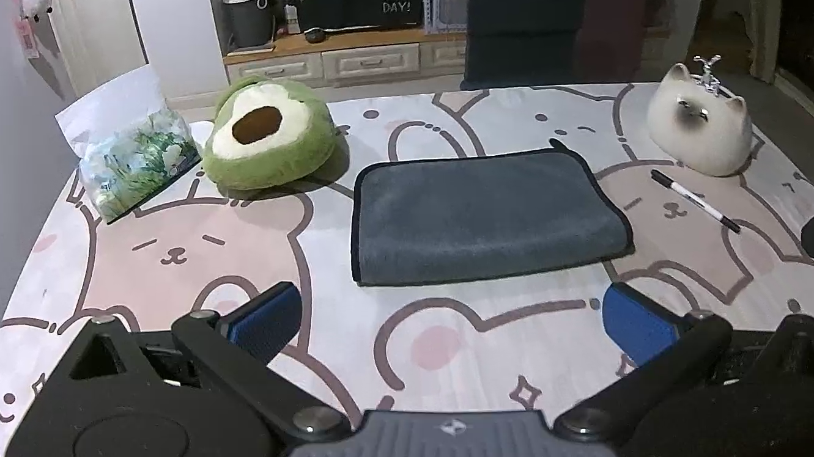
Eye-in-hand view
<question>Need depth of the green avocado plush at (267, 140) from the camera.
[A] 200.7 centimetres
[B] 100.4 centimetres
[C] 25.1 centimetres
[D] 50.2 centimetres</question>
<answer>[D] 50.2 centimetres</answer>
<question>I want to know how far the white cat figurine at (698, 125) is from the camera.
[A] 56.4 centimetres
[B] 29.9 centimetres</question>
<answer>[A] 56.4 centimetres</answer>
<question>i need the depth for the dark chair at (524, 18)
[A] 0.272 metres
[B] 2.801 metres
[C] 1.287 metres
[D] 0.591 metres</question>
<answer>[C] 1.287 metres</answer>
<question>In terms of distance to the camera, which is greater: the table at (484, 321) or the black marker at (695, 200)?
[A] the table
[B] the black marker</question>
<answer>[B] the black marker</answer>
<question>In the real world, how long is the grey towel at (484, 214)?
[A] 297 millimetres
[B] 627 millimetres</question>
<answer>[A] 297 millimetres</answer>
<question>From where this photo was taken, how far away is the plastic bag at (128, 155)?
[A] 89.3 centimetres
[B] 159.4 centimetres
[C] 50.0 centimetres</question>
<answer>[C] 50.0 centimetres</answer>
